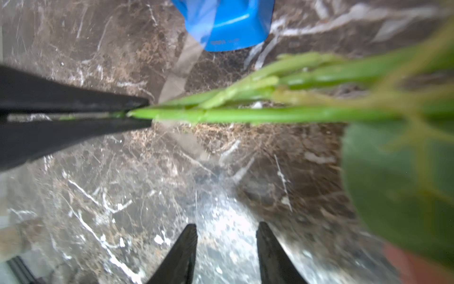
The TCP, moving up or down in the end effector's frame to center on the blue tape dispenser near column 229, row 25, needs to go 10 cm up.
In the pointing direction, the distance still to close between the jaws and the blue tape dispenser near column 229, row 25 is 5 cm.
